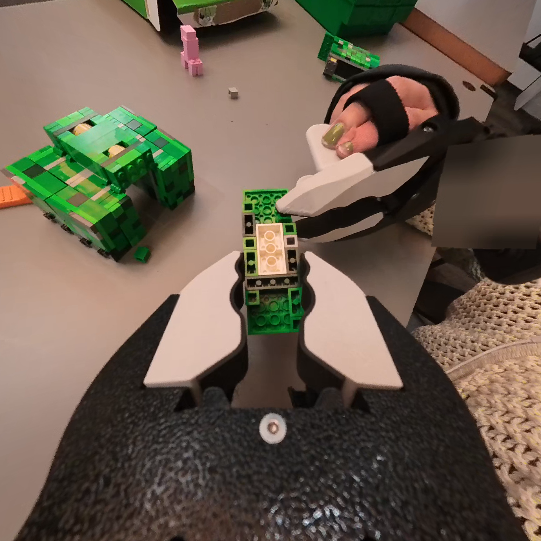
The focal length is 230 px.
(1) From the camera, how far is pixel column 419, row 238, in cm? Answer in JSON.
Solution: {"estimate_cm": 28.0}
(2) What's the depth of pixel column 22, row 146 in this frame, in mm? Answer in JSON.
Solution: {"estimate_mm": 199}
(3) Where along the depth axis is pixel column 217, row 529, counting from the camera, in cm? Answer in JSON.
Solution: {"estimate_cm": 3.7}
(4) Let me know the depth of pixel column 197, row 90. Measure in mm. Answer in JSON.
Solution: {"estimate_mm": 283}
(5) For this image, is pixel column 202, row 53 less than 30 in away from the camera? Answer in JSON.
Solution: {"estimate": true}
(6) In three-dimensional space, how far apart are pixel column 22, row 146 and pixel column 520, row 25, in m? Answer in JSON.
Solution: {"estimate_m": 1.323}
